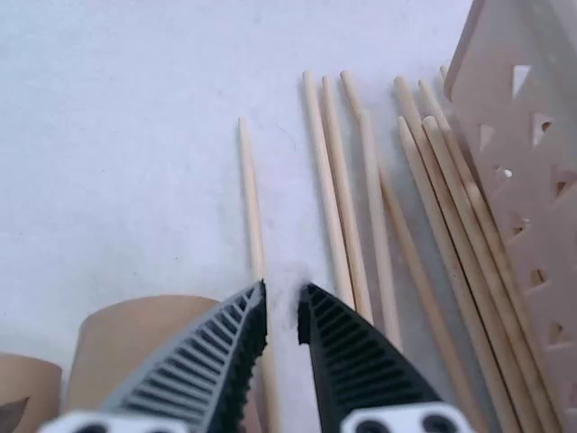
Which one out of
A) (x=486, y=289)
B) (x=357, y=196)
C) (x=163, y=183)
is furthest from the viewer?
(x=163, y=183)

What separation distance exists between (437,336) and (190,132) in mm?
154

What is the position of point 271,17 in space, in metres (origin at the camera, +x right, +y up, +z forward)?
(-0.010, 0.117, 0.239)

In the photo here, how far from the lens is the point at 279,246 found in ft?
0.59

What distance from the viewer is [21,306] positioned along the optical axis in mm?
196

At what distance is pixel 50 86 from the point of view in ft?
0.84

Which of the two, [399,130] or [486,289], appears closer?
[486,289]

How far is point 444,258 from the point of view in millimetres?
161

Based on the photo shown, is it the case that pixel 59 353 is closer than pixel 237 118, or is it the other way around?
pixel 59 353

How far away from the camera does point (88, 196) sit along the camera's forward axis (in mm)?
214

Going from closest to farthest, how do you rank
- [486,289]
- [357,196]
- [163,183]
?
[486,289] < [357,196] < [163,183]

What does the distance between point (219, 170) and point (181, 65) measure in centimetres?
8.0

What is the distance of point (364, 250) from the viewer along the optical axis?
17.1 cm

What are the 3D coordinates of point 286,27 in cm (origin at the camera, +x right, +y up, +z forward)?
(-0.2, 10.9, 23.3)

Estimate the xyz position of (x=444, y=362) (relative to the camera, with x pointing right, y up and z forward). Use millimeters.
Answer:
(56, -52, 148)

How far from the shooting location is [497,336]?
0.15 metres

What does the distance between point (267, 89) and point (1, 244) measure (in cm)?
16.1

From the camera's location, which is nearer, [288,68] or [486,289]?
[486,289]

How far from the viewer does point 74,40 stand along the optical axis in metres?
0.27

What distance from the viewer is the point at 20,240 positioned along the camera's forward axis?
0.694ft

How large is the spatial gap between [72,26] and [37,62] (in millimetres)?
34

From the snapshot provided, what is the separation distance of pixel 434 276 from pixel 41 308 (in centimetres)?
17.8

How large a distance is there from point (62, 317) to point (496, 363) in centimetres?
18.3
